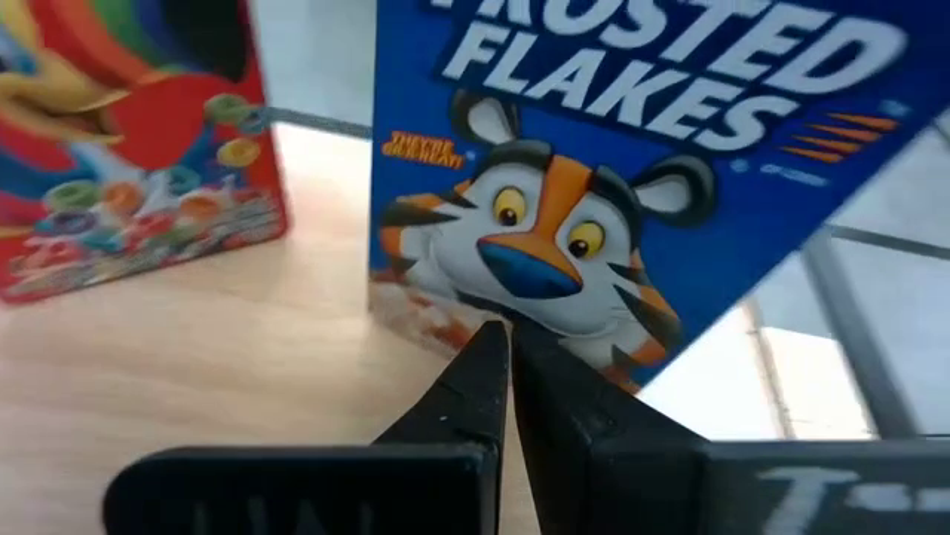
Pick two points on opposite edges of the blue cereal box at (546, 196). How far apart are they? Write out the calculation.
Actual span: about 8.0 cm
Edges: (371, 196), (849, 196)
Span in the image = 849 - 371 = 478 px
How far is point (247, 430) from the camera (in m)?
0.116
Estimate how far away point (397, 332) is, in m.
0.137
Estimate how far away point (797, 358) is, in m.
0.166
